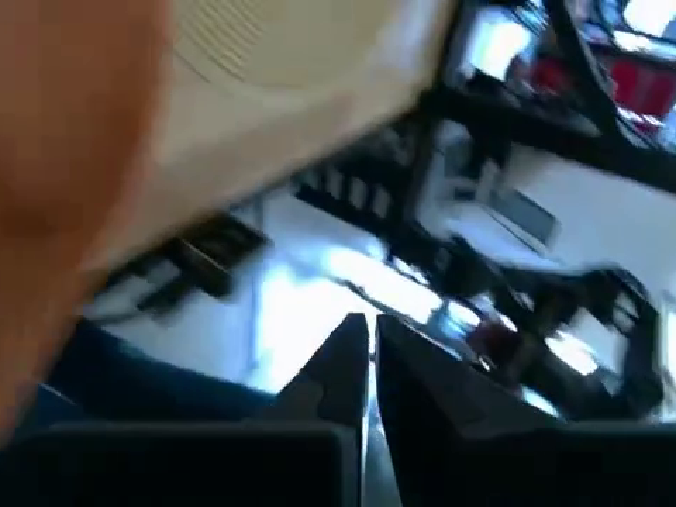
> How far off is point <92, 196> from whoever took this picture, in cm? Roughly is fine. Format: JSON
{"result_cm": 22}
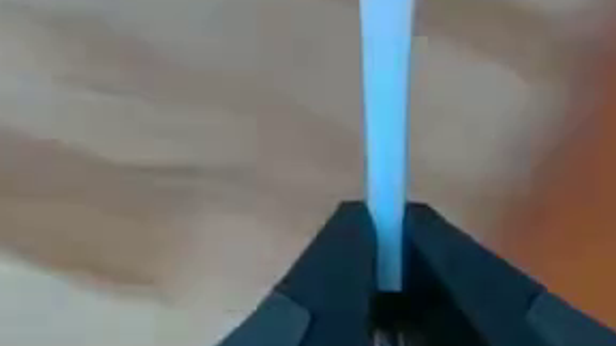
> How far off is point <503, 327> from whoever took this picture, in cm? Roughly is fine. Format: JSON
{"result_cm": 7}
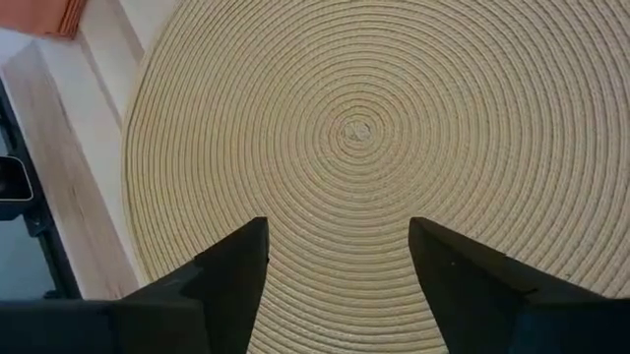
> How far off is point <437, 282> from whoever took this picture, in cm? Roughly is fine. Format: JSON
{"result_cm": 9}
